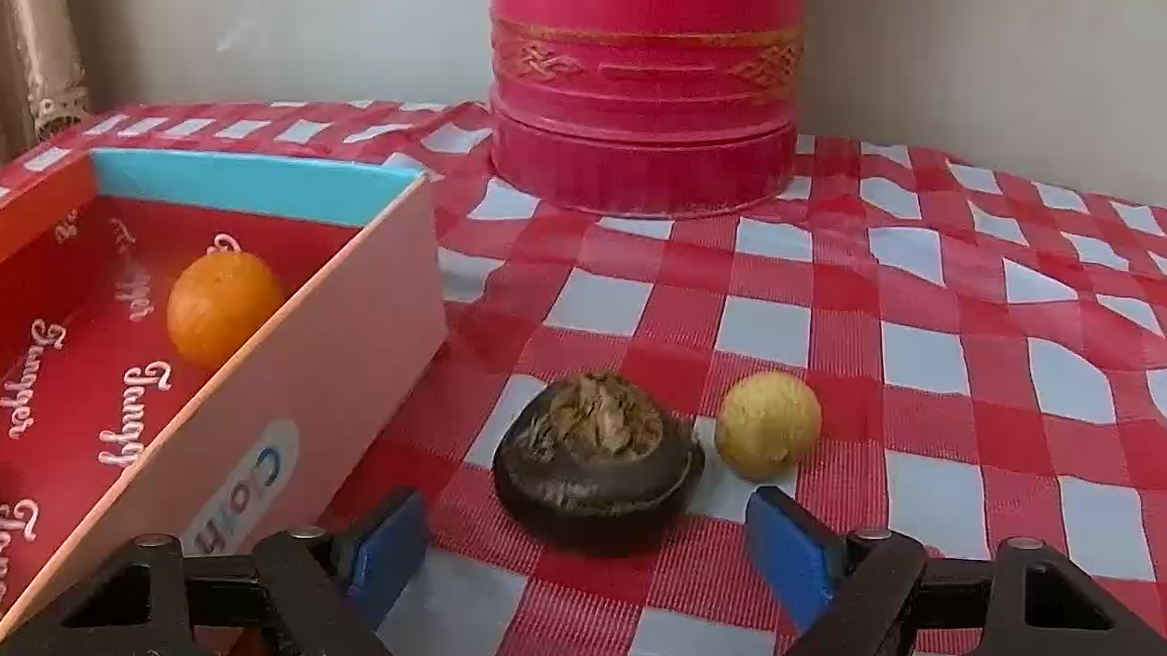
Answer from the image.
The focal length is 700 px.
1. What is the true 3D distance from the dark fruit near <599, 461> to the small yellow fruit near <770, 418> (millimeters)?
44 mm.
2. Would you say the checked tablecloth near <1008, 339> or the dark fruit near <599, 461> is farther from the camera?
The checked tablecloth.
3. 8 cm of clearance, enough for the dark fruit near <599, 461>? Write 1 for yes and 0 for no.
1
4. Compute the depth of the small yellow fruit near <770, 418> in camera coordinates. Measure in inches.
6.4 in.
